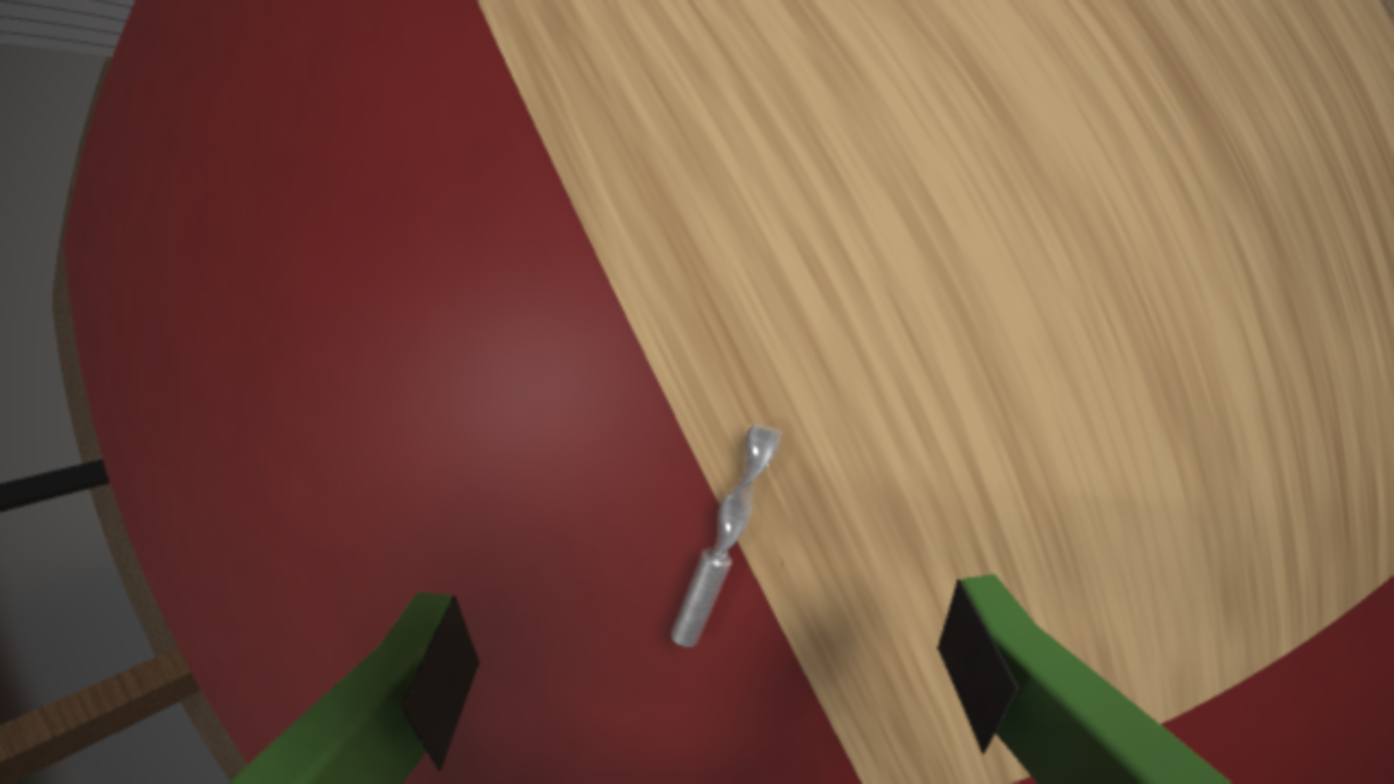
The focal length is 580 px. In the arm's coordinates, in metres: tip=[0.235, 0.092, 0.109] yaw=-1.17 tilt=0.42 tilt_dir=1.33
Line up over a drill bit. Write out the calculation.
Drill bit: pixel (726, 532)
Spot straight below the gripper: (773, 532)
Error right in the picture ≈ -0.011 m
Error up in the picture ≈ 0.002 m
Picture right, in the arm's axes = (cos(yaw), sin(yaw)) = (cos(-1.17), sin(-1.17)) = (0.390, -0.921)
Picture up, in the arm's axes = (-sin(yaw), cos(yaw)) = (0.921, 0.390)
Move = error right × picture right + error up × picture up = -0.011 × (0.390, -0.921) + 0.002 × (0.921, 0.390) = (-0.002, 0.011) m
New position = tip + move = (0.235, 0.092) + (-0.002, 0.011) = (0.233, 0.103) m
Distance to move = √((-0.002)² + 0.011²) = 0.011 m
Lined up before the move (within 0.02 m)? 0.011 < 0.02, so yes
